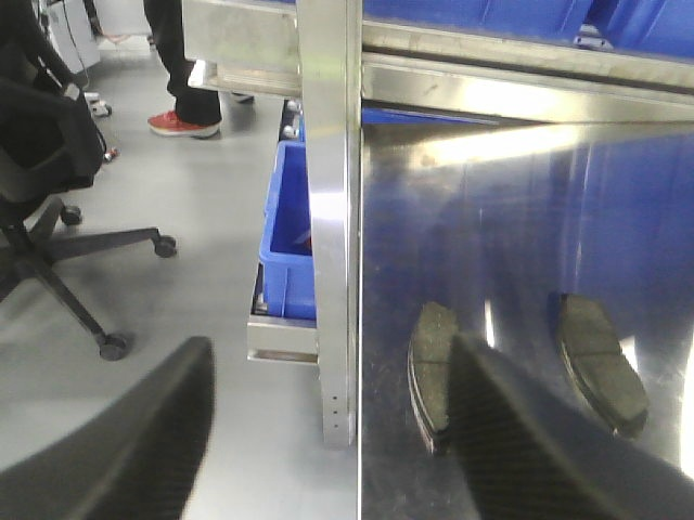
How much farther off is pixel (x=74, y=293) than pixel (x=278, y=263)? 61.8 centimeters
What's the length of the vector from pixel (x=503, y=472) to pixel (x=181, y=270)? 149.1 centimeters
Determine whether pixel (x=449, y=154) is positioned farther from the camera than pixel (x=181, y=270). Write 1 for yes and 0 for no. 0
